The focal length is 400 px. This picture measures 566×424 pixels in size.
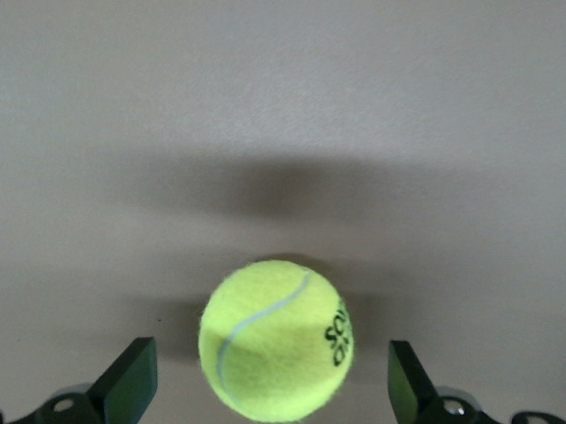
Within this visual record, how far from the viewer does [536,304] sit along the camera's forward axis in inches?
8.06

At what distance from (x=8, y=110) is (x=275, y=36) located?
142mm

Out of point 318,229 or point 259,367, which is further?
point 318,229

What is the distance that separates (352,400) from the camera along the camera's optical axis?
21.7 cm

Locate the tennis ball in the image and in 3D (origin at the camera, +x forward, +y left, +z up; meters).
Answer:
(276, 339), at (0.145, 0.002, -0.047)

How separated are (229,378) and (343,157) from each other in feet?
0.38

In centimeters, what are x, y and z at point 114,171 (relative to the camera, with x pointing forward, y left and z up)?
(20.8, 8.7, 2.1)

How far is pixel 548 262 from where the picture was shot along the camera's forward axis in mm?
202

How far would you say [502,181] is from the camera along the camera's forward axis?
0.649 feet

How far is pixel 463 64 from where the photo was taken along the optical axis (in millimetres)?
191

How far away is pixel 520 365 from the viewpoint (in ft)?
0.69

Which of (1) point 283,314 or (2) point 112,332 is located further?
(2) point 112,332

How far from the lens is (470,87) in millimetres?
193

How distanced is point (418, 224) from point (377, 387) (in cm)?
9.3

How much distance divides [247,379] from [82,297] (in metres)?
0.12

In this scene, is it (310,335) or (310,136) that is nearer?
(310,335)

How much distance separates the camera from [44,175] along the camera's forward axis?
21.0 cm

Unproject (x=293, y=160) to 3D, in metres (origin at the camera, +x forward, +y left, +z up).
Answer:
(0.202, -0.005, 0.026)
